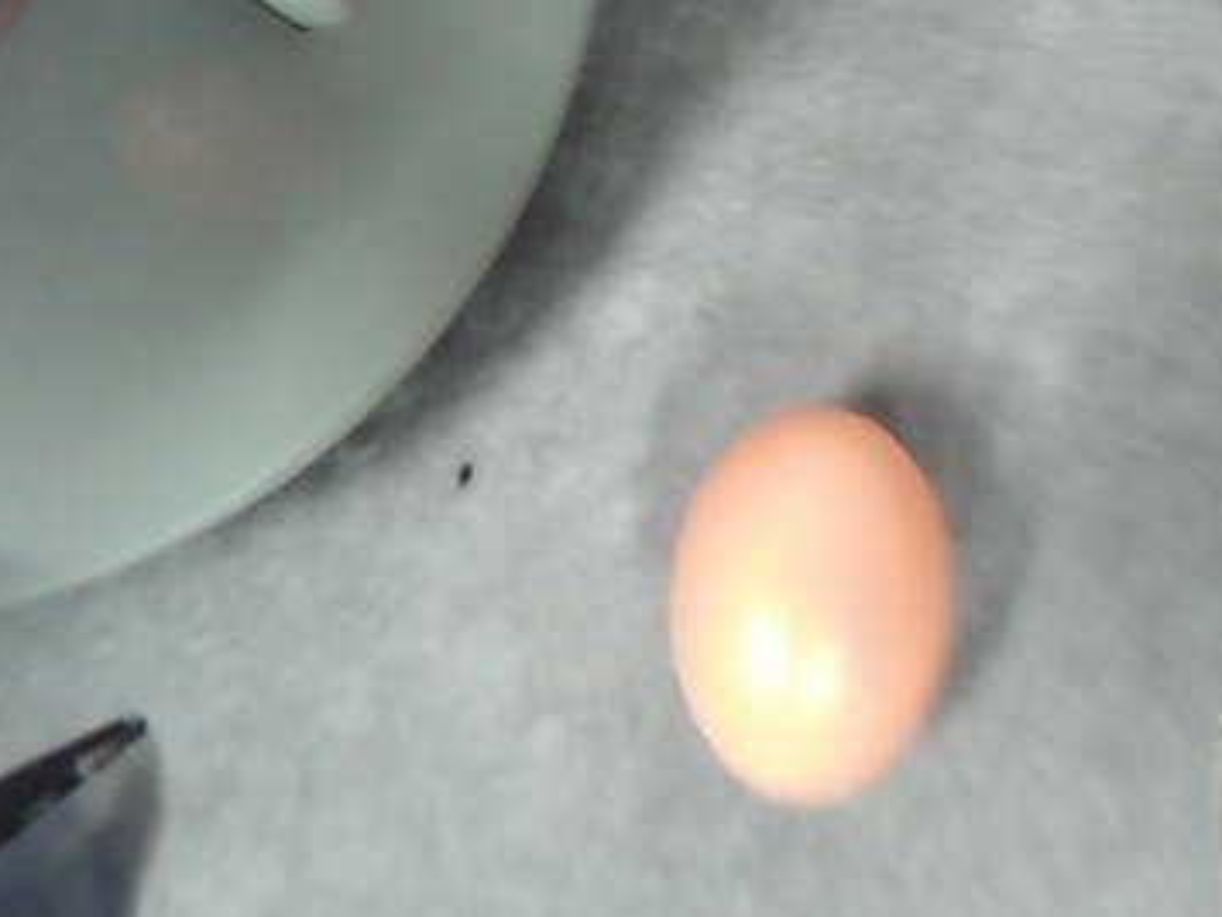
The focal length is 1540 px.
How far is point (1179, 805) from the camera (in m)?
0.240
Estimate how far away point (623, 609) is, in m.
0.266
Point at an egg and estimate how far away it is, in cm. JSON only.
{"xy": [808, 599], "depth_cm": 22.3}
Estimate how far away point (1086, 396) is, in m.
0.254
